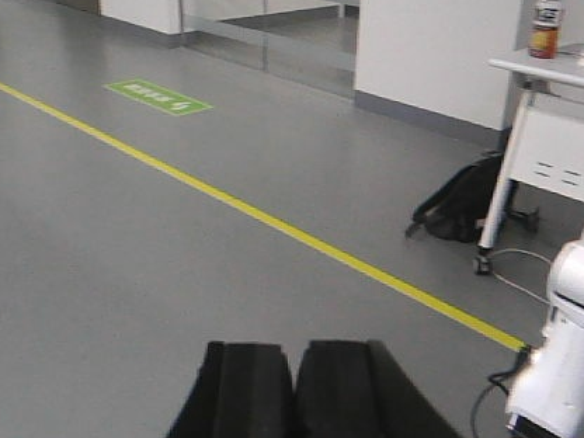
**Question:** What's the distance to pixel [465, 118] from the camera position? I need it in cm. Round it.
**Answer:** I'd estimate 359 cm.

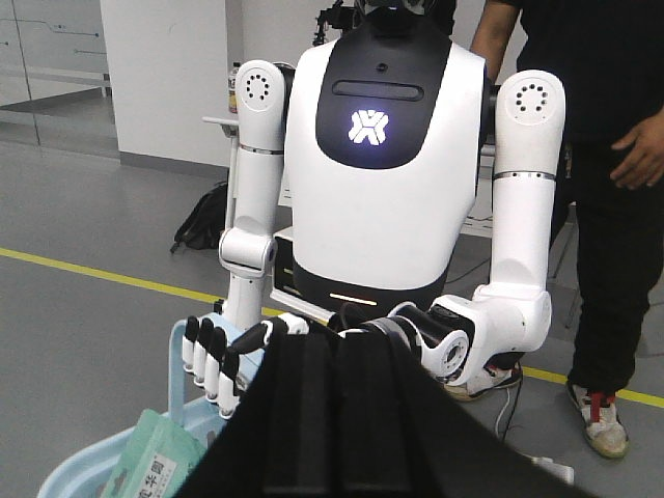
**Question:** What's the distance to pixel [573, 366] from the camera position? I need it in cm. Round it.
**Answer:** I'd estimate 169 cm.

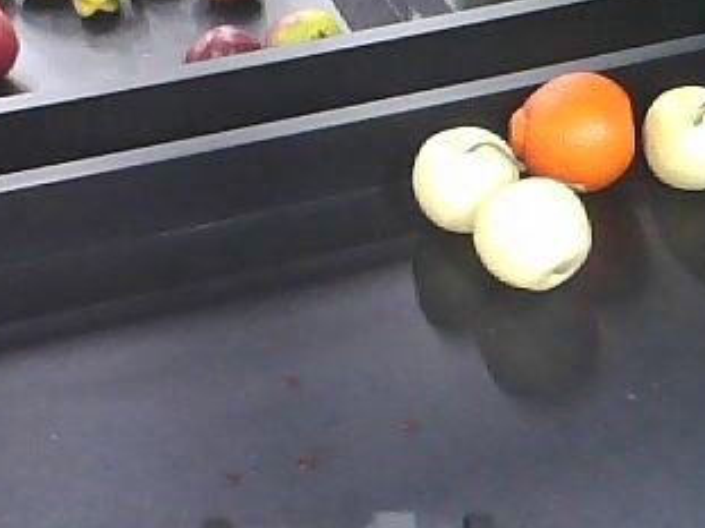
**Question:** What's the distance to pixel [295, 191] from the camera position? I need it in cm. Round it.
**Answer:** I'd estimate 92 cm.

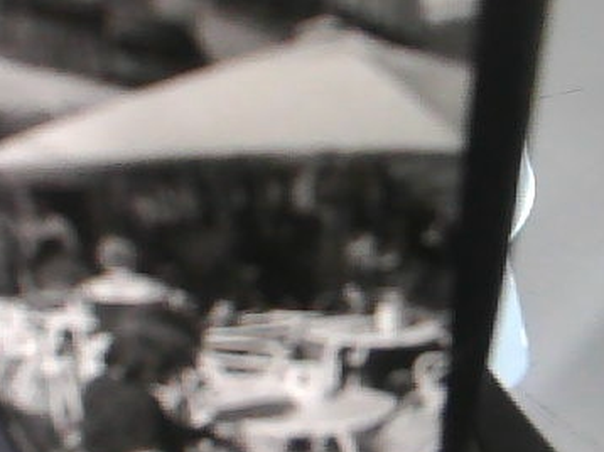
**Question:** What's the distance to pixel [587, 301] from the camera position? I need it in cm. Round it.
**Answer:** I'd estimate 135 cm.

